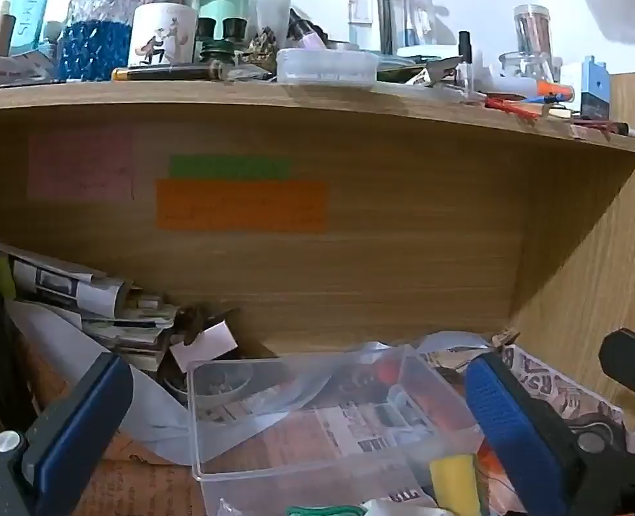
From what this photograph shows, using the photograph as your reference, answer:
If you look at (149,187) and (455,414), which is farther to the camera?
(149,187)

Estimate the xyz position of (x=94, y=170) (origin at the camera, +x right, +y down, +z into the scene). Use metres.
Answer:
(-0.266, -0.104, 0.418)

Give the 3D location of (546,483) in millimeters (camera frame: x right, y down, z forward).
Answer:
(48, 47, 63)

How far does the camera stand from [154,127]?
0.42m

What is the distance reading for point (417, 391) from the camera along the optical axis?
17.12 inches

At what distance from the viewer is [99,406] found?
8.2 cm

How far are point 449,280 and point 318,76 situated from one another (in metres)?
0.41

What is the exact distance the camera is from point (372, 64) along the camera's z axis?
23.4cm

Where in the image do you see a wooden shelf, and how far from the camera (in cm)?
(232,95), 23.6 cm

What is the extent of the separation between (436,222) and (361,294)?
14.2 centimetres

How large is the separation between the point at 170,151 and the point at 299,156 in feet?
0.50

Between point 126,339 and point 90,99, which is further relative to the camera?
point 126,339

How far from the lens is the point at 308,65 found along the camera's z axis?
229mm

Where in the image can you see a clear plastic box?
(299,421)

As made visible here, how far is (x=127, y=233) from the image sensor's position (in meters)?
0.45

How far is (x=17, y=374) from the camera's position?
0.865ft

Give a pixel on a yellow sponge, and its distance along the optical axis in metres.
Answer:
[454, 485], 0.282 metres

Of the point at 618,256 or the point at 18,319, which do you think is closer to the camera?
the point at 18,319

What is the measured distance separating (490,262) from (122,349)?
0.51 m

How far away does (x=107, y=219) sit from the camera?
0.44 meters
